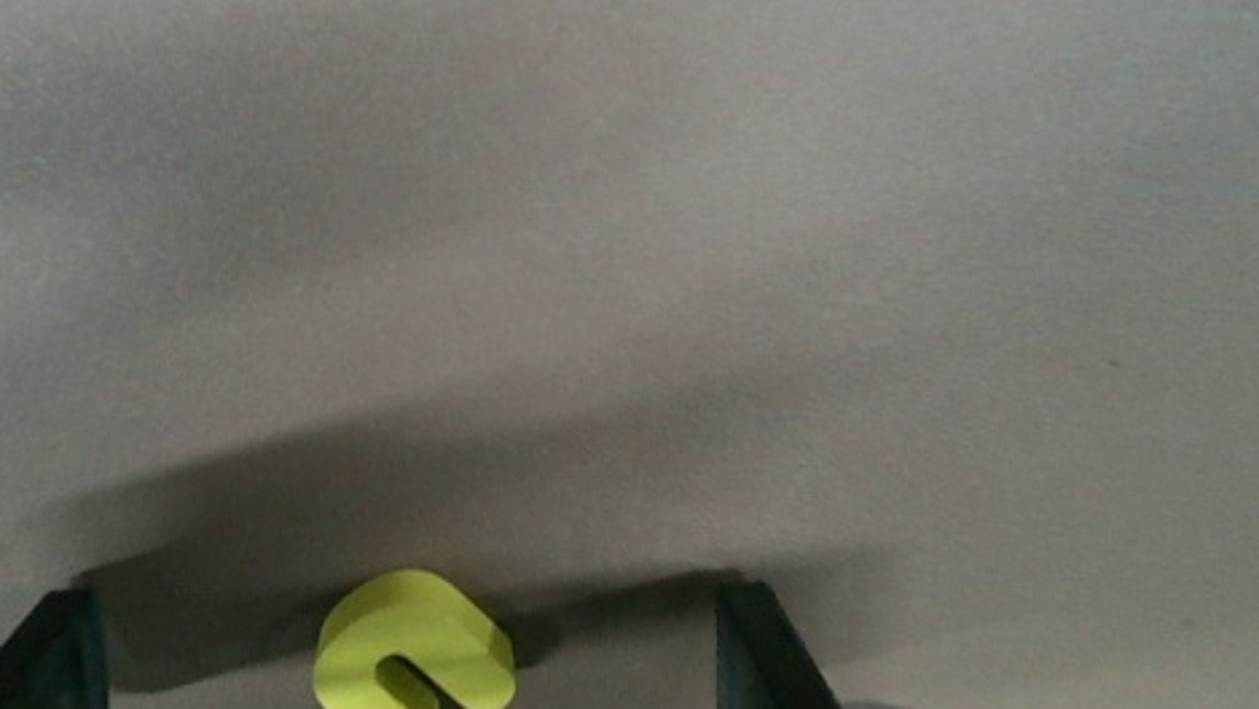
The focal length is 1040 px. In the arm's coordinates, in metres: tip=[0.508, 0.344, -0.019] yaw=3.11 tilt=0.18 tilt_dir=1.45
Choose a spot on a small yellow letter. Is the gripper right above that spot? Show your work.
Small yellow letter: at (412, 667)
Spot straight below the gripper: (412, 600)
Gap right in the picture ≈ 0.001 m
Gap up in the picture ≈ -0.001 m
Picture right, in the arm's axes = (cos(yaw), sin(yaw)) = (cos(3.11), sin(3.11)) = (-1.000, 0.032)
Picture up, in the arm's axes = (-sin(yaw), cos(yaw)) = (-0.032, -1.000)
Move = gap right * picture right + gap up * picture up = 0.001 * (-1.000, 0.032) + (-0.001) * (-0.032, -1.000) = (-0.001, 0.001) m
Target = tip + move = (0.508, 0.344) + (-0.001, 0.001) = (0.507, 0.345) m
Length of the move = sqrt((-0.001)^2 + 0.001^2) = 0.001 m
Lined up (within 0.02 m)? 0.001 < 0.02, so yes
